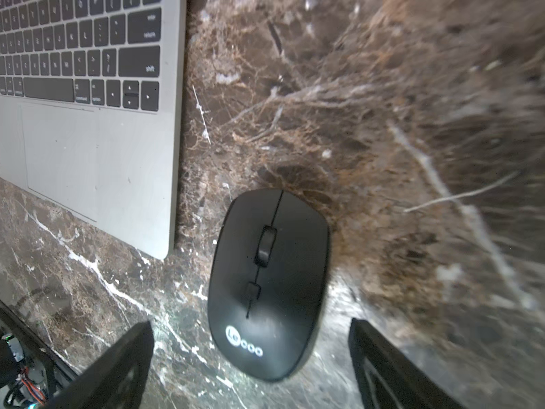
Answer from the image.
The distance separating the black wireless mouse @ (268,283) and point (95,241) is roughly 20 centimetres.
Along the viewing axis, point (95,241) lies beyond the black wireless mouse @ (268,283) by 10 centimetres.
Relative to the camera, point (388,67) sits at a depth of 10 centimetres.
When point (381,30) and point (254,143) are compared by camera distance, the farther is point (254,143).
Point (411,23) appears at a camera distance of 9 centimetres.
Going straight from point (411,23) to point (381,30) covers 1 centimetre.
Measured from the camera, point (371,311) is 12 centimetres away.
